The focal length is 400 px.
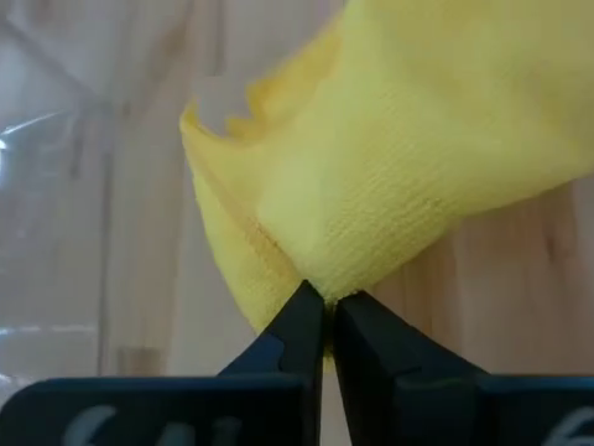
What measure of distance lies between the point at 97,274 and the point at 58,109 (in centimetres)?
12.4

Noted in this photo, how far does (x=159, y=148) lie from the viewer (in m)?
0.224

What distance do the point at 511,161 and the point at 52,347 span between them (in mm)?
231

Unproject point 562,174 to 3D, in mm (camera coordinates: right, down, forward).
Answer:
(68, -12, 103)

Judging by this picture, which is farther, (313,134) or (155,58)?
(155,58)

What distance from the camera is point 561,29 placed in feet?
0.357

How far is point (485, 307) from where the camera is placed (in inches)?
5.96

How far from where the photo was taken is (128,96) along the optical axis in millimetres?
243

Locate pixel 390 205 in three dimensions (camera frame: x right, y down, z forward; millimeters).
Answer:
(22, -4, 95)

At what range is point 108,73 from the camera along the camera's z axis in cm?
25.5

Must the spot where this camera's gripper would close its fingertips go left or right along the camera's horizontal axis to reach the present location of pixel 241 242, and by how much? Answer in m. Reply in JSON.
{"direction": "left", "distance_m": 0.024}

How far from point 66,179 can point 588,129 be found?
0.257 meters

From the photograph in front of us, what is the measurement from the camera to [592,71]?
0.353 ft

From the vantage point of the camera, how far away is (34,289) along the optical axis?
0.226 metres

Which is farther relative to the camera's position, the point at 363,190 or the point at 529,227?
the point at 529,227

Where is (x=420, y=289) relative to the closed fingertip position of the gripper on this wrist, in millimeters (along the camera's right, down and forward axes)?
(42, 6, 51)

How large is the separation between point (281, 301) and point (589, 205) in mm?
123

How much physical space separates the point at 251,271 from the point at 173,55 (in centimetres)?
18.0

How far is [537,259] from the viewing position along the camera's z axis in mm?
150

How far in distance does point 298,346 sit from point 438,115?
0.221ft

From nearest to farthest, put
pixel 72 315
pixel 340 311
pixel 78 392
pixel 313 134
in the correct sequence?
1. pixel 78 392
2. pixel 340 311
3. pixel 313 134
4. pixel 72 315

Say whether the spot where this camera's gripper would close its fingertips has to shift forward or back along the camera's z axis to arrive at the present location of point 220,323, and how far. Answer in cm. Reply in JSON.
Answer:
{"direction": "forward", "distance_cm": 7.4}

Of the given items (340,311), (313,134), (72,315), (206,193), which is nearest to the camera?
(340,311)

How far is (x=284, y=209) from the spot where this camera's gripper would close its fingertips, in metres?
0.026

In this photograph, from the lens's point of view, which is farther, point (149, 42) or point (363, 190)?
point (149, 42)

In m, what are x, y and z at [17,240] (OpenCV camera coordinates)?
(-0.172, 0.011, 0.241)

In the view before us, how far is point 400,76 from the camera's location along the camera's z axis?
10.4 centimetres
